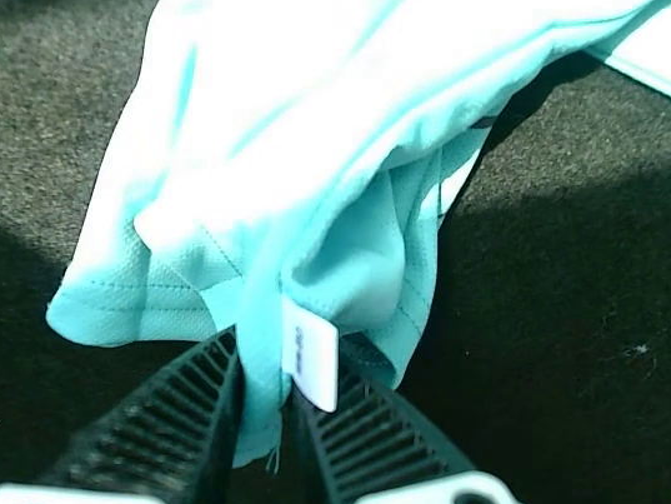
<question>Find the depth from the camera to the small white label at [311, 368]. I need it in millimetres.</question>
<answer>About 105 mm from the camera.</answer>
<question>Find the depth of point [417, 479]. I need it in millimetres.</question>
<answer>About 84 mm from the camera.</answer>
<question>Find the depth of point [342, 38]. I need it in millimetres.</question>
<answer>About 127 mm from the camera.</answer>
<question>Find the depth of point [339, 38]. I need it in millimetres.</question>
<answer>About 127 mm from the camera.</answer>
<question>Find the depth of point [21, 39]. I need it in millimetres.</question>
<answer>About 147 mm from the camera.</answer>
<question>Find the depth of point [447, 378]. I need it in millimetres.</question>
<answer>About 192 mm from the camera.</answer>
